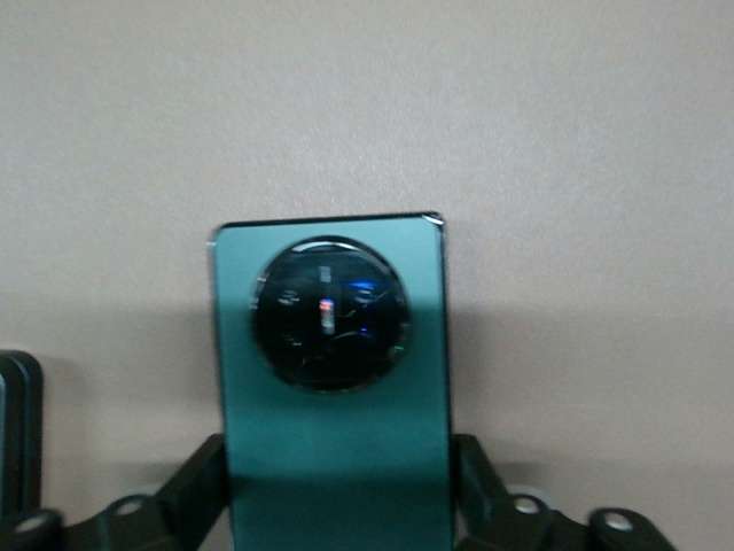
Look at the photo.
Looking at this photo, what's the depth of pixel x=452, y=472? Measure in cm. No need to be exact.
13

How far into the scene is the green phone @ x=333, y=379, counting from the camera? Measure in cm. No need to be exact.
13

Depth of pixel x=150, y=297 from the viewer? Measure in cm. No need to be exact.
14

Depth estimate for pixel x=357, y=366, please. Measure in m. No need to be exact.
0.13

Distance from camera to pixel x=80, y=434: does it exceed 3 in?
Yes

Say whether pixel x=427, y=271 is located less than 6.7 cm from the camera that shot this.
No

